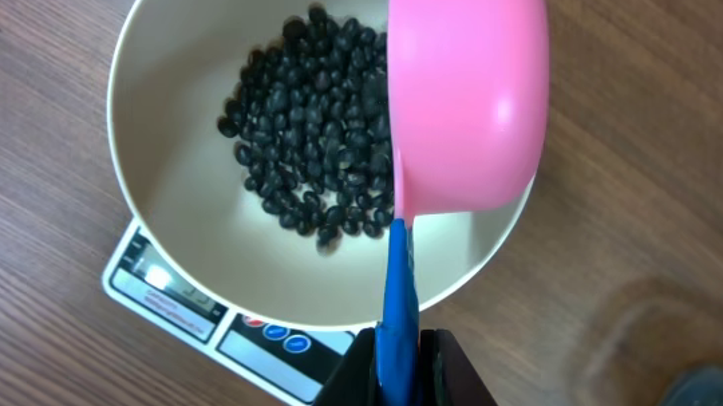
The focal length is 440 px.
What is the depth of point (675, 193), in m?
0.283
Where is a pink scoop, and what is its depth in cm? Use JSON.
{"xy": [467, 6], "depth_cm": 10.7}
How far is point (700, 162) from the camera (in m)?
0.282
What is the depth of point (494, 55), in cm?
10.6
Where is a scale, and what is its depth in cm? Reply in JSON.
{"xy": [283, 358], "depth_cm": 25.7}
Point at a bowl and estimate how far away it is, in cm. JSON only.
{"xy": [217, 2], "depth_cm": 18.8}
